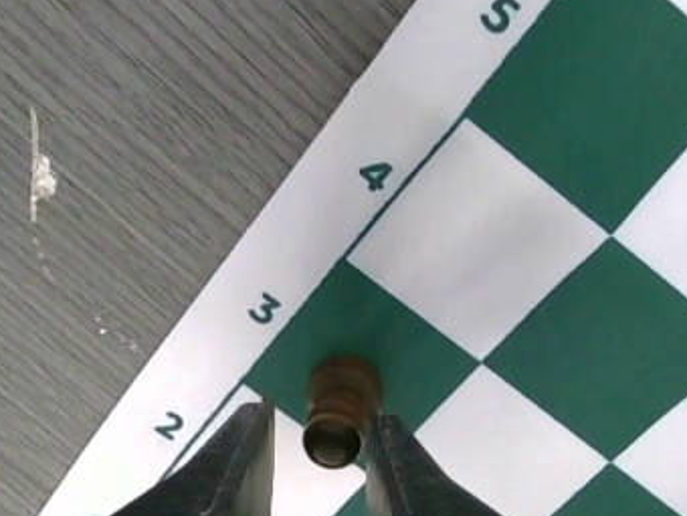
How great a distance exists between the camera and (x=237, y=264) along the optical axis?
0.164 m

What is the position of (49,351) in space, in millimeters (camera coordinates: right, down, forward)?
(-66, 21, 176)

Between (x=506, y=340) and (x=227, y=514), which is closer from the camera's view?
(x=227, y=514)

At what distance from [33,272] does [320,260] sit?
0.063m

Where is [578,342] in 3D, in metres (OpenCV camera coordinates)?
(0.048, 0.017, 0.161)

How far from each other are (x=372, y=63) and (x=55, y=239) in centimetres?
7.6

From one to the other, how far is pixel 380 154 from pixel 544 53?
0.114 ft

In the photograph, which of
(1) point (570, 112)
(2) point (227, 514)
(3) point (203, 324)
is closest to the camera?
(2) point (227, 514)

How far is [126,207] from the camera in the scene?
16.5cm

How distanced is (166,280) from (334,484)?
60mm

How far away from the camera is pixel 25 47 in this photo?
0.517 ft

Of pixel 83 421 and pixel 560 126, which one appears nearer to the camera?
pixel 560 126

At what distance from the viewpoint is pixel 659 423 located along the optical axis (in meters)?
0.165

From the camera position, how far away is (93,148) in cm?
16.2

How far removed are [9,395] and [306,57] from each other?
10.3 cm

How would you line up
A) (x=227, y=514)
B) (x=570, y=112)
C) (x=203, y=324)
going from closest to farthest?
(x=227, y=514) < (x=570, y=112) < (x=203, y=324)

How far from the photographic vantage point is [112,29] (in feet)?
0.508

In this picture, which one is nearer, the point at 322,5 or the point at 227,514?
the point at 227,514

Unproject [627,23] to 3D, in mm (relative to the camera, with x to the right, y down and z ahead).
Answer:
(50, -41, 144)

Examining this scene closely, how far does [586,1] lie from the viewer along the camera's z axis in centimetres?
14.4

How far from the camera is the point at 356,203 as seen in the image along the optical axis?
158 mm

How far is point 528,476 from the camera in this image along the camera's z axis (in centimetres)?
17.2

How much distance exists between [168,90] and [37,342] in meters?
0.065
